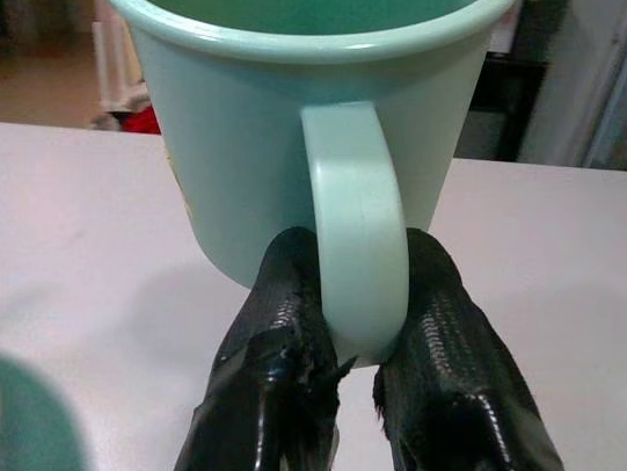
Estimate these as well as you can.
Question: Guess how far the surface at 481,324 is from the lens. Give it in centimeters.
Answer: Approx. 6.3 centimeters

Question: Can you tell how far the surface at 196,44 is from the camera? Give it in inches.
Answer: Approx. 2.9 inches

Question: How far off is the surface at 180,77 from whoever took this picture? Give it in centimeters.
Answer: Approx. 8.4 centimeters

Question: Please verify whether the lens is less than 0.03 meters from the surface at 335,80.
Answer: No

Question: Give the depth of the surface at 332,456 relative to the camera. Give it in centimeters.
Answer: Approx. 6.9 centimeters

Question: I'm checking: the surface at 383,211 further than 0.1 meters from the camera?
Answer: No

